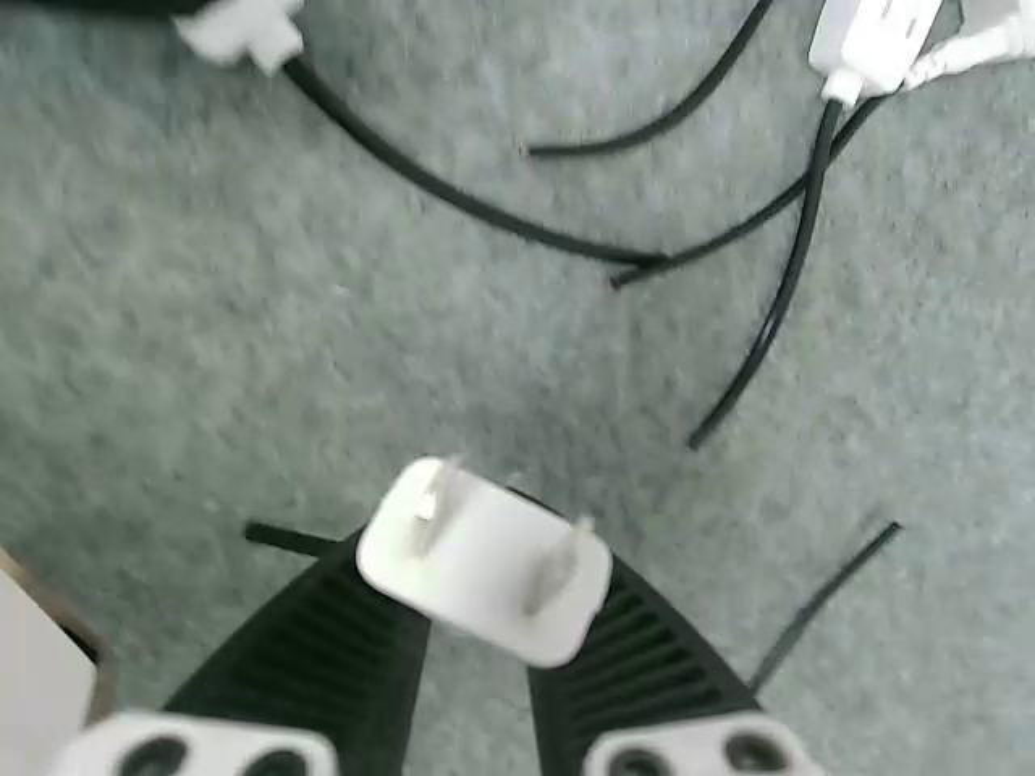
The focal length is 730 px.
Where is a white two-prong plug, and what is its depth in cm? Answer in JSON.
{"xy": [487, 558], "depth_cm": 9.7}
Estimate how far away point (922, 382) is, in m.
0.323
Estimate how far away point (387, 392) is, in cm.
21.9
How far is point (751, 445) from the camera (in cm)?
28.9
